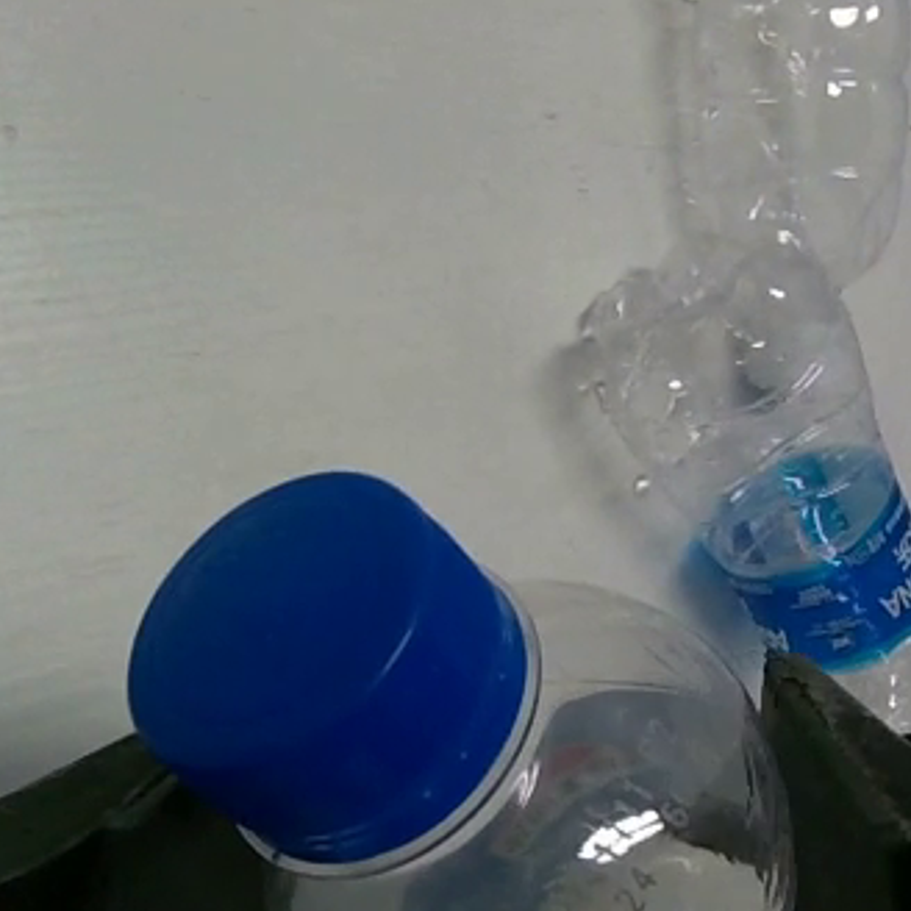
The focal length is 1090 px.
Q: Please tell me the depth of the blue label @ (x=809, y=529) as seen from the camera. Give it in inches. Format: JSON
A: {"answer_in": 11.8}
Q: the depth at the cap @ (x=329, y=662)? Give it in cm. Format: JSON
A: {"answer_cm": 8.9}
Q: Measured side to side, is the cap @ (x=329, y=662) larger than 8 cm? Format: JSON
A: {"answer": false}
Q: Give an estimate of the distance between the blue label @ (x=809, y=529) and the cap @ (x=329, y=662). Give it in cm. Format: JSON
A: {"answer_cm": 22.7}
